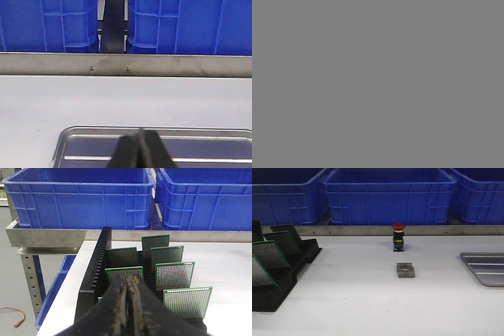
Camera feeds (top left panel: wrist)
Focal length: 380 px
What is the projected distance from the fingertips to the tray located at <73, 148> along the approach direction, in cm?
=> 27 cm
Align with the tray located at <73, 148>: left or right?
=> Left
